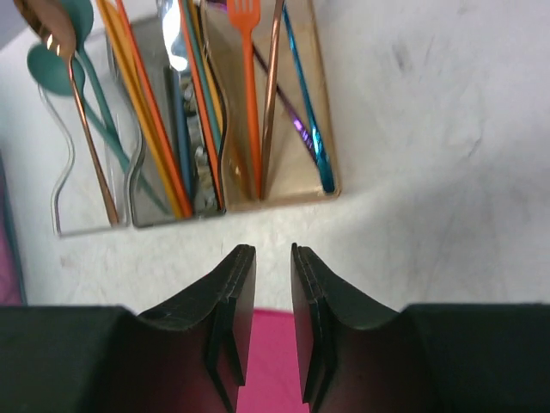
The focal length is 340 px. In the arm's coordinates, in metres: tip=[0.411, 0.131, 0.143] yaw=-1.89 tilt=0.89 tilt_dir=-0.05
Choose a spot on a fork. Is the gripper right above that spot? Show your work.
Fork: at (243, 12)
Spot straight below the gripper: (321, 225)
Error right in the image: about -0.046 m
Error up in the image: about 0.151 m
Image right, in the arm's axes = (cos(yaw), sin(yaw)) = (cos(-1.89), sin(-1.89)) = (-0.314, -0.949)
Image up, in the arm's axes = (-sin(yaw), cos(yaw)) = (0.949, -0.314)
Move = error right * image right + error up * image up = -0.046 * (-0.314, -0.949) + 0.151 * (0.949, -0.314) = (0.158, -0.004) m
New position = tip + move = (0.411, 0.131) + (0.158, -0.004) = (0.569, 0.127) m
Distance to move = sqrt(0.158^2 + (-0.004)^2) = 0.158 m
Lined up (within 0.02 m)? 0.158 >= 0.02, so no
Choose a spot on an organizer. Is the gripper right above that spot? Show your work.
Organizer: at (293, 182)
Spot straight below the gripper: (321, 225)
Error right in the image: about -0.024 m
Error up in the image: about 0.035 m
Image right, in the arm's axes = (cos(yaw), sin(yaw)) = (cos(-1.89), sin(-1.89)) = (-0.314, -0.949)
Image up, in the arm's axes = (-sin(yaw), cos(yaw)) = (0.949, -0.314)
Move = error right * image right + error up * image up = -0.024 * (-0.314, -0.949) + 0.035 * (0.949, -0.314) = (0.041, 0.012) m
New position = tip + move = (0.411, 0.131) + (0.041, 0.012) = (0.452, 0.143) m
Distance to move = sqrt(0.041^2 + 0.012^2) = 0.043 m
Lined up (within 0.02 m)? 0.043 >= 0.02, so no
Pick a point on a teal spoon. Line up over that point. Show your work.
Teal spoon: at (46, 66)
Spot straight below the gripper: (321, 225)
Error right in the image: about -0.220 m
Error up in the image: about 0.131 m
Image right, in the arm's axes = (cos(yaw), sin(yaw)) = (cos(-1.89), sin(-1.89)) = (-0.314, -0.949)
Image up, in the arm's axes = (-sin(yaw), cos(yaw)) = (0.949, -0.314)
Move = error right * image right + error up * image up = -0.220 * (-0.314, -0.949) + 0.131 * (0.949, -0.314) = (0.193, 0.168) m
New position = tip + move = (0.411, 0.131) + (0.193, 0.168) = (0.604, 0.299) m
Distance to move = sqrt(0.193^2 + 0.168^2) = 0.256 m
Already lined up (within 0.02 m)? 0.256 >= 0.02, so no
